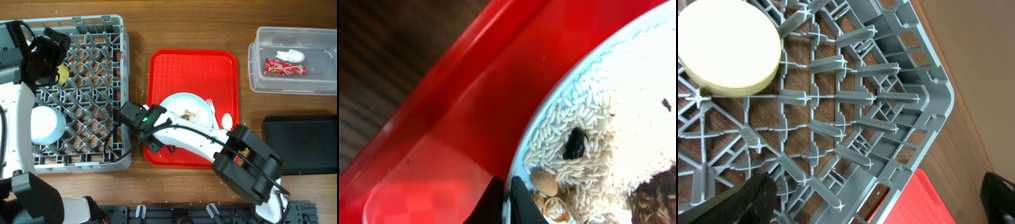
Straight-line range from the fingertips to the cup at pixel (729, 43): 0.128 m.
